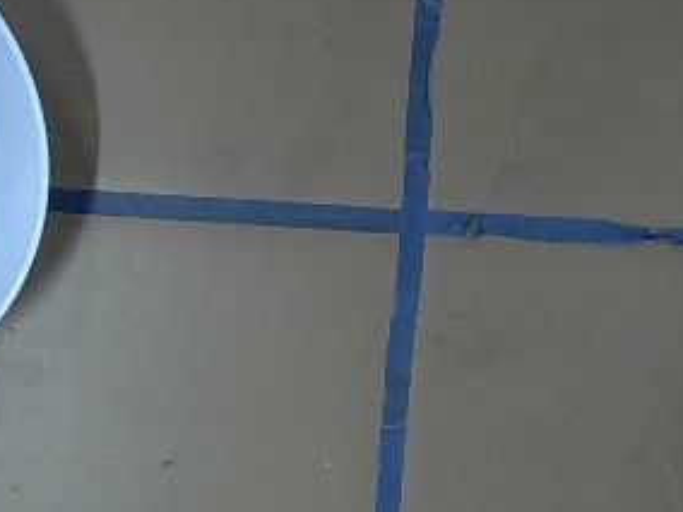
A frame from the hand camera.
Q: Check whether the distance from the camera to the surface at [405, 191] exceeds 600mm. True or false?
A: False.
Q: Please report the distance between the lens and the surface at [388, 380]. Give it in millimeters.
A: Somewhere near 461mm.
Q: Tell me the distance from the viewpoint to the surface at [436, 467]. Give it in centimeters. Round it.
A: 47cm, roughly.
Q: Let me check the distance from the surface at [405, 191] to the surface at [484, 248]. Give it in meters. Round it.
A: The distance is about 0.04m.
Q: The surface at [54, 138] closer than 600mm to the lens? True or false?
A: True.
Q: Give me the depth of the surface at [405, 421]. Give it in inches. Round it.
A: About 18in from the camera.
